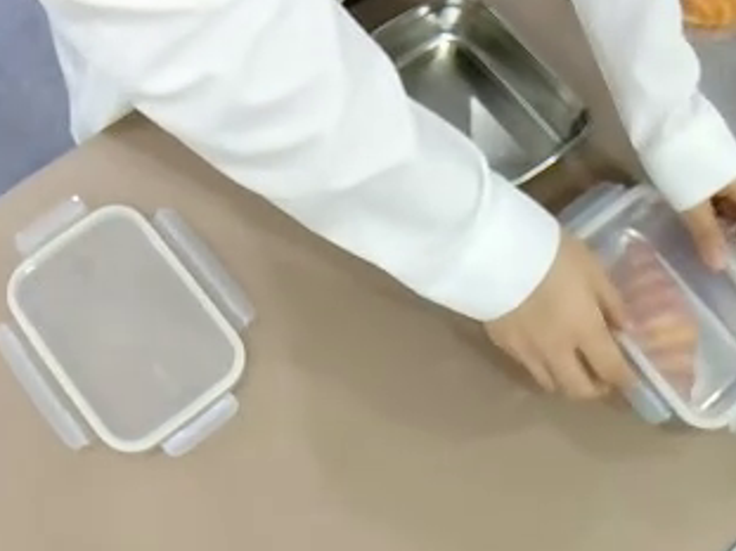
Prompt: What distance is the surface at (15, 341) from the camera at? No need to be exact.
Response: 60 cm

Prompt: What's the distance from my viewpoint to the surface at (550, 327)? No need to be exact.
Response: 56 cm

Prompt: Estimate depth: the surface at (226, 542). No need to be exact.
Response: 58 cm

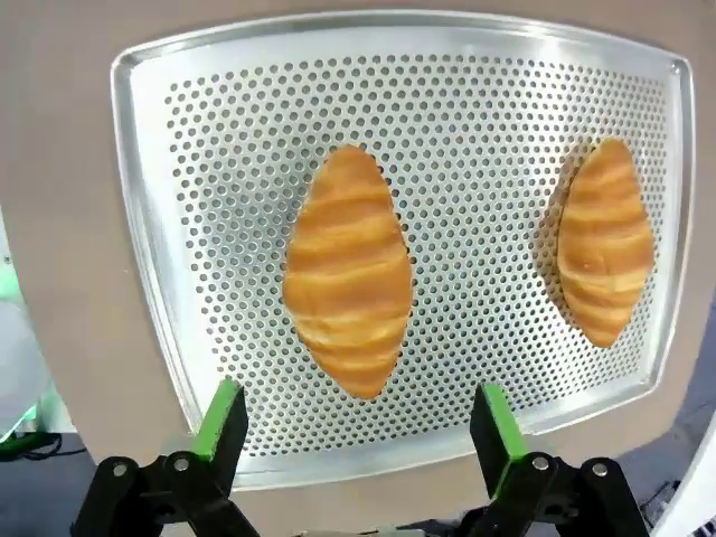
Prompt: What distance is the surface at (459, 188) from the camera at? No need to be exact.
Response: 23 cm

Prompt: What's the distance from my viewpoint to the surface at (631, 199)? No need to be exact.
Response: 21 cm

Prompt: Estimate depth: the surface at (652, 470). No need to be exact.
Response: 167 cm

